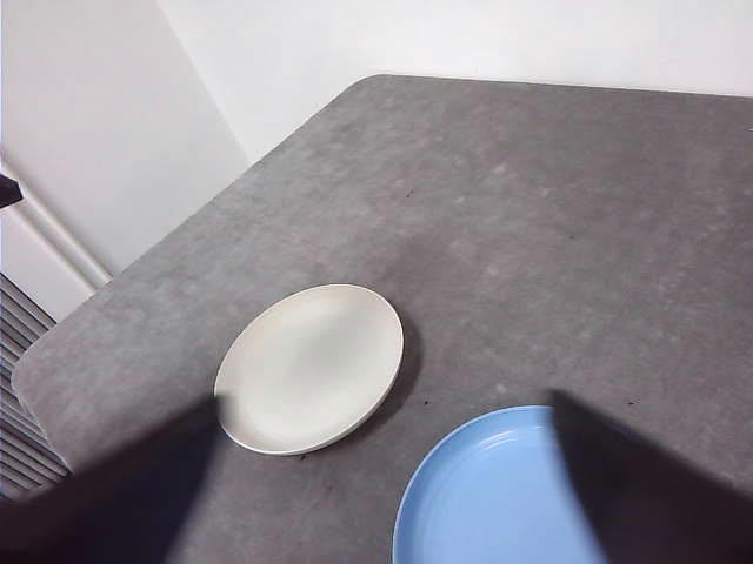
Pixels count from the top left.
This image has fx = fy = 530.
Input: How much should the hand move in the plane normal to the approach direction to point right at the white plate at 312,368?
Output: 76 mm left; 211 mm down
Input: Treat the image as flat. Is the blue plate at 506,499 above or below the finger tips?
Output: below
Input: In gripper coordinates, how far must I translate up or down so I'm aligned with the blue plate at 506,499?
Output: 220 mm down
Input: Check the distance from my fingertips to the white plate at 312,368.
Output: 437 mm
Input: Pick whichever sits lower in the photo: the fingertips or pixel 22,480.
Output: pixel 22,480
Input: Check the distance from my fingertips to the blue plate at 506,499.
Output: 312 mm
